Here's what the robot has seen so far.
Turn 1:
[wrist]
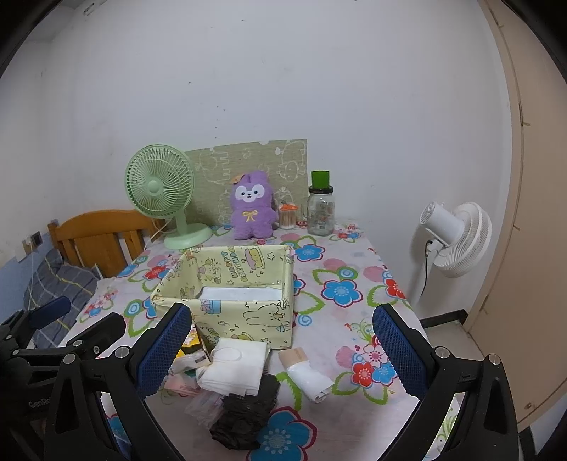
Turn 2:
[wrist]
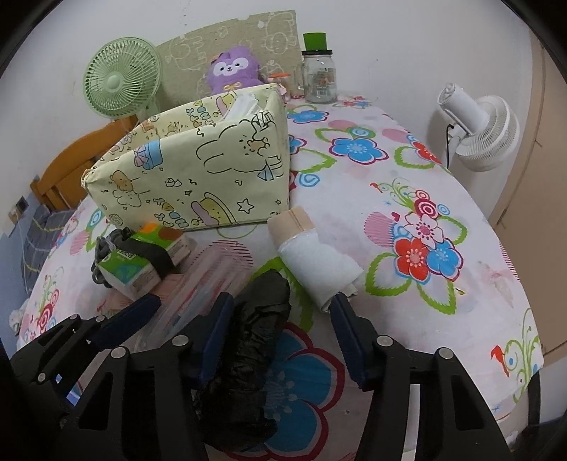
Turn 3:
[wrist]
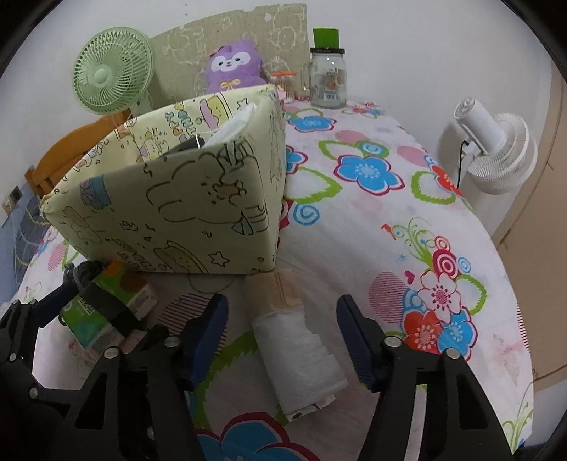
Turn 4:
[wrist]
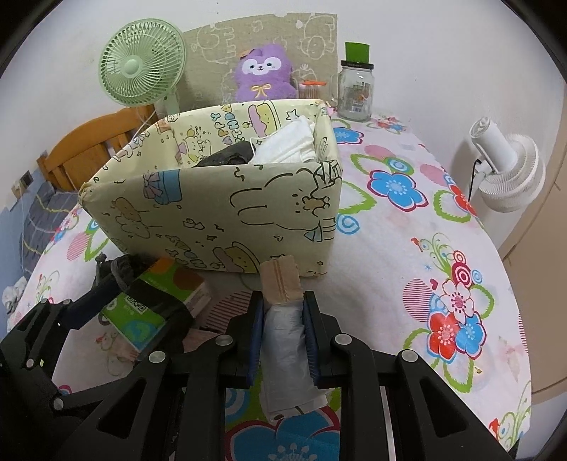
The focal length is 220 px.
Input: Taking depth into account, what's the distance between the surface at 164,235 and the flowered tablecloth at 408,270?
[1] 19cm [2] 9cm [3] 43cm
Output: [1]
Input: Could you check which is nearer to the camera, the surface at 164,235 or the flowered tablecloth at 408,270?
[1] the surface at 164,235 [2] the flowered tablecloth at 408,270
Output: [1]
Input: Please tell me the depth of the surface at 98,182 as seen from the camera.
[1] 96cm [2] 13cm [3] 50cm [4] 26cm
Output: [2]
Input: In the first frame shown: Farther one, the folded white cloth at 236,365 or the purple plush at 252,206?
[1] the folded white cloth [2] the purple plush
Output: [2]
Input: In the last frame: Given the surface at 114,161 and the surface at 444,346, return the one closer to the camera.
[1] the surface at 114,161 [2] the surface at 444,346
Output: [2]
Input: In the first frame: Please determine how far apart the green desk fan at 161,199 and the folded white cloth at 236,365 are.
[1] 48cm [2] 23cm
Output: [1]
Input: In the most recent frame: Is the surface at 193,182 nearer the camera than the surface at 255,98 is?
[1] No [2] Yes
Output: [2]
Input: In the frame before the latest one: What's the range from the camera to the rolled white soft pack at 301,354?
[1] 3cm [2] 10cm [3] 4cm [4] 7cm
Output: [2]
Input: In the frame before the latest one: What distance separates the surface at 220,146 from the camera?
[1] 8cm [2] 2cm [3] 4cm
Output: [1]
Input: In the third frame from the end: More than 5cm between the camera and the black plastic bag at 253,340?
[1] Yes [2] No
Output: [1]
